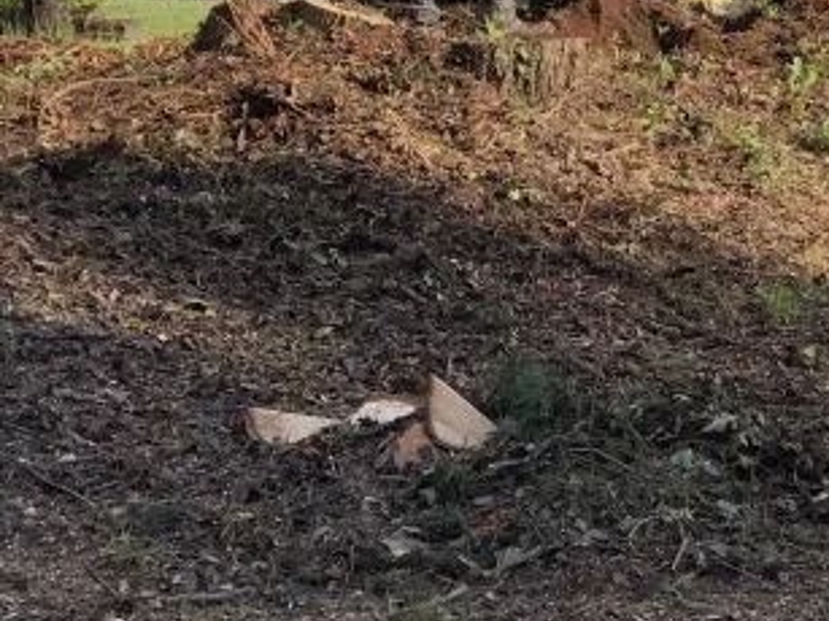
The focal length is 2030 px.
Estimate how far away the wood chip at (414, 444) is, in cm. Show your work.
Endpoints: (414, 421), (414, 465)
True size ~ 11.8 cm
Size in pixels = 465 - 421 = 44 px
Depth = focal length * true size / size in pixels = 2030 * 11.8 / 44 = 544.4 cm
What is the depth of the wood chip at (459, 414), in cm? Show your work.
Endpoints: (427, 382), (492, 437)
True size ~ 23.9 cm
Size in pixels = sqrt((492 - 427)**2 + (437 - 382)**2) = 85 px
Depth = focal length * true size / size in pixels = 2030 * 23.9 / 85 = 570.8 cm
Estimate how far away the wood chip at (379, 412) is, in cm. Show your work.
Endpoints: (348, 416), (420, 410)
True size ~ 21.0 cm
Size in pixels = sqrt((420 - 348)**2 + (416 - 410)**2) = 72 px
Depth = focal length * true size / size in pixels = 2030 * 21.0 / 72 = 592.1 cm
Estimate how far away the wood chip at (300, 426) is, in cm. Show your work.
Endpoints: (245, 414), (341, 427)
True size ~ 27.0 cm
Size in pixels = sqrt((341 - 245)**2 + (427 - 414)**2) = 97 px
Depth = focal length * true size / size in pixels = 2030 * 27.0 / 97 = 565.1 cm
